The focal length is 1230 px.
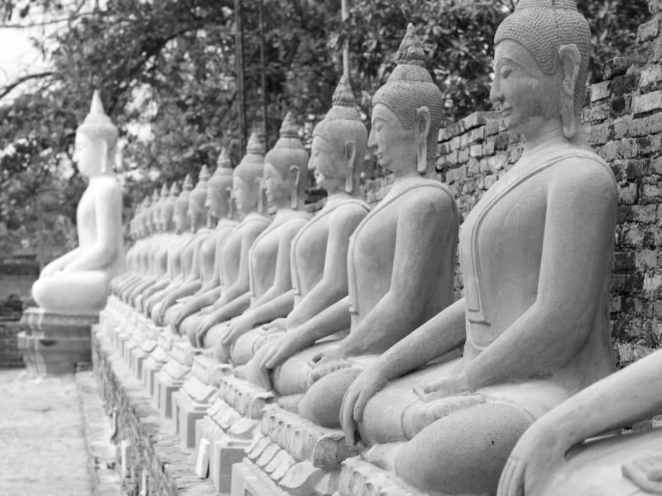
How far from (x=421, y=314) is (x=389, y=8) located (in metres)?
5.89

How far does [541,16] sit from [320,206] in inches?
191

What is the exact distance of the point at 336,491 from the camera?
3.75 metres

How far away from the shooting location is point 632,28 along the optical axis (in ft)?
29.0

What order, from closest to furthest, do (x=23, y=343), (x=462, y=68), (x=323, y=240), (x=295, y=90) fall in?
(x=323, y=240), (x=462, y=68), (x=295, y=90), (x=23, y=343)

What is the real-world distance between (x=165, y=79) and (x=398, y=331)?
12827 millimetres

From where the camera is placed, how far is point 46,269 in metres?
16.5

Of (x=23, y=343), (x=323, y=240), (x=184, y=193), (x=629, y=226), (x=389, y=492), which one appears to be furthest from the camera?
(x=23, y=343)

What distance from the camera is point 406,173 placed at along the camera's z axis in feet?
14.1

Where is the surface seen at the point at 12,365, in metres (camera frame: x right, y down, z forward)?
(-5.10, 1.88, 19.63)

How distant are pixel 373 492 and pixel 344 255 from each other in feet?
6.50

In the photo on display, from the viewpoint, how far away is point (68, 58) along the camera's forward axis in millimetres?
15338

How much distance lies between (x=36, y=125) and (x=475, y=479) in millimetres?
14504

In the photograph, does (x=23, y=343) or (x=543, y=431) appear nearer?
(x=543, y=431)

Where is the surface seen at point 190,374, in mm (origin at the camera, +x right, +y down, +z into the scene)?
(-844, 761, 7387)

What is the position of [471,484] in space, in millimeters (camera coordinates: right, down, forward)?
(324, 547, 2843)

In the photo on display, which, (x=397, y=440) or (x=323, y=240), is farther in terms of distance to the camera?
(x=323, y=240)

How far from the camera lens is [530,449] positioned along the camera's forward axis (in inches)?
97.5

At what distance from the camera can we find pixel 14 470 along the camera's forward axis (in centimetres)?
924

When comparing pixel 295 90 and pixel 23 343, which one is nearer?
pixel 295 90

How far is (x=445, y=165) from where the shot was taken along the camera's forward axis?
655 centimetres

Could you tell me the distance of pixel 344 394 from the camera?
3.93m

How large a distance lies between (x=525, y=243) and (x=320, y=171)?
2.25 meters
